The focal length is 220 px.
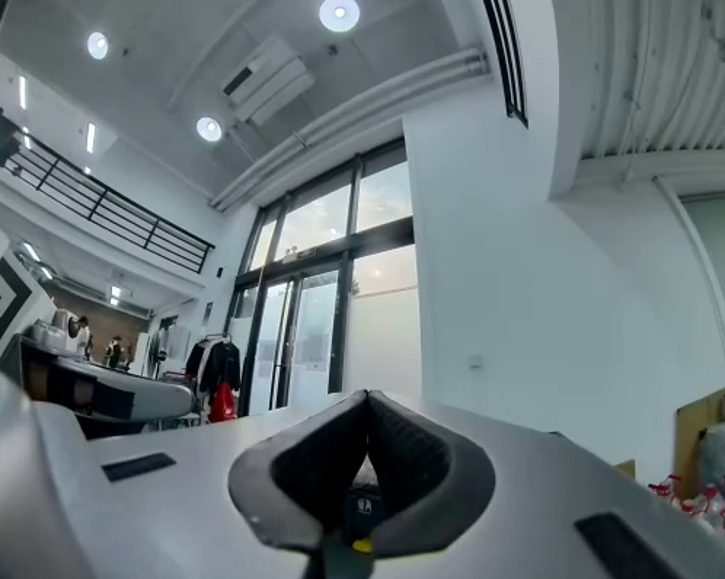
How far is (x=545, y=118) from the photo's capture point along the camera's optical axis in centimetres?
92.8

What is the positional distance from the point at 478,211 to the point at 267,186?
13.054 feet

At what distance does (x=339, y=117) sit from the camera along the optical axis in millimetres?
2935

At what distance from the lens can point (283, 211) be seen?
383.9 cm

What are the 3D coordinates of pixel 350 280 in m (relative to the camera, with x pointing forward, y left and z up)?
(2.492, 0.142, 0.108)

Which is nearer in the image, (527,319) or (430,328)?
(527,319)

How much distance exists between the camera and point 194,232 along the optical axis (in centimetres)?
411.1

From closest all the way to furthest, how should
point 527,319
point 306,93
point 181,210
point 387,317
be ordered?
point 527,319
point 387,317
point 306,93
point 181,210

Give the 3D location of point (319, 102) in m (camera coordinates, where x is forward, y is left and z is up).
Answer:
(3.129, 0.780, 3.295)

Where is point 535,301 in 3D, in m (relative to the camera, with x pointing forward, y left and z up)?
(1.199, -1.115, -0.086)

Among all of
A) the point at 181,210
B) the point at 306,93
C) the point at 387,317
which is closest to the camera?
the point at 387,317

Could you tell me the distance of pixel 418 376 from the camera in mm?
1738

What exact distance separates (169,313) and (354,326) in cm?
611.8

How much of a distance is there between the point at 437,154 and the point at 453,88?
1.486 metres

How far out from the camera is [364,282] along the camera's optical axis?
238.5cm

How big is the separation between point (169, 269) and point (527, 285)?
214.79 inches

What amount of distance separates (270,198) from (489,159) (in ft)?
13.429

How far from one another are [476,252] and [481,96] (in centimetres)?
232.4

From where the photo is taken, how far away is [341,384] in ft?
6.800

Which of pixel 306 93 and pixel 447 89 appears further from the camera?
pixel 306 93

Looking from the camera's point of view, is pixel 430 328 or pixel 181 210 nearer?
pixel 430 328

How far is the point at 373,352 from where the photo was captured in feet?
6.691

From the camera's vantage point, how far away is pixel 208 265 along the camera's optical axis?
4.300 m
